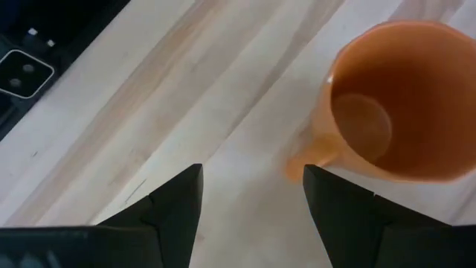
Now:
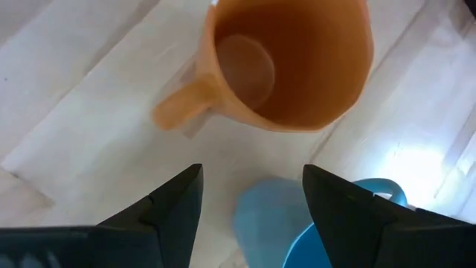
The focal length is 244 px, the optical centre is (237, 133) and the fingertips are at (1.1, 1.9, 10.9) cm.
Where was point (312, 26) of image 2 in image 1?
[428, 81]
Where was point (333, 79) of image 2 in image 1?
[463, 128]
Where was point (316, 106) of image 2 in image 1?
[444, 156]
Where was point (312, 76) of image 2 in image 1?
[435, 127]
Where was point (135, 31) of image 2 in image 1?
[261, 102]
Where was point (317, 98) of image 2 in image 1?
[445, 148]
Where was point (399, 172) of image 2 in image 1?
out of view
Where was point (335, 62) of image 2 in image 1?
[463, 111]
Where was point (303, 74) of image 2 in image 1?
[424, 126]
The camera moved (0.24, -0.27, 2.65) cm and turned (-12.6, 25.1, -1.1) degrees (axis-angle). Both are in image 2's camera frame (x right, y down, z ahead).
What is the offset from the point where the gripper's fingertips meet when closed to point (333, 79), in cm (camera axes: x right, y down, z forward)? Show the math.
In image 1: (463, 128)
Lens distortion: small, but there's too little parallax to triangulate reliably
Estimated depth ~ 14.0 cm
Right of the camera = (x - centre x) * depth / focal length = (333 - 237) * 14.0 / 244 = 5.5 cm
Down from the camera = (y - centre y) * depth / focal length = (79 - 133) * 14.0 / 244 = -3.1 cm
From the fingertips = (right, down, depth) - fingertips = (5.5, -3.1, 14.0) - (1.1, 1.9, 10.9) = (4.4, -5.0, 3.1) cm
Between the fingers? no
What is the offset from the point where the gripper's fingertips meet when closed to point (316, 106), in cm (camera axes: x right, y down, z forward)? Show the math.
In image 1: (444, 156)
Lens distortion: small, but there's too little parallax to triangulate reliably
Estimated depth ~ 14.0 cm
Right of the camera = (x - centre x) * depth / focal length = (316 - 237) * 14.0 / 244 = 4.5 cm
Down from the camera = (y - centre y) * depth / focal length = (106 - 133) * 14.0 / 244 = -1.5 cm
From the fingertips = (right, down, depth) - fingertips = (4.5, -1.5, 14.0) - (1.1, 1.9, 10.9) = (3.4, -3.4, 3.1) cm
Between the fingers? no
